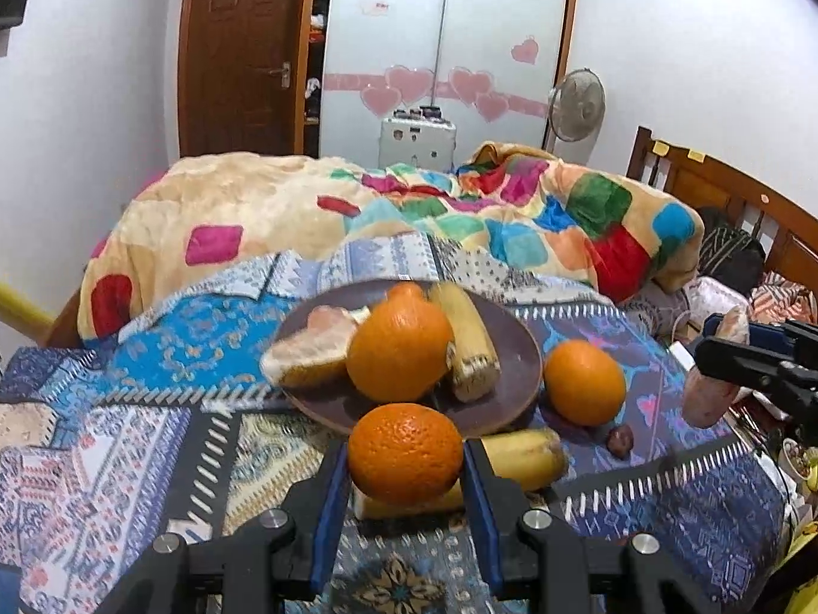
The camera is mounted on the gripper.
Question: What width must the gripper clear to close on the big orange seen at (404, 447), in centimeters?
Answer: 3.4 cm

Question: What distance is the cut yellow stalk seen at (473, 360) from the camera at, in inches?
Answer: 8.9 in

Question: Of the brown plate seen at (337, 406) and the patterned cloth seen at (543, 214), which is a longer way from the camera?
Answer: The patterned cloth

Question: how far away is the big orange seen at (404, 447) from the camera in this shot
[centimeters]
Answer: 10.1 cm

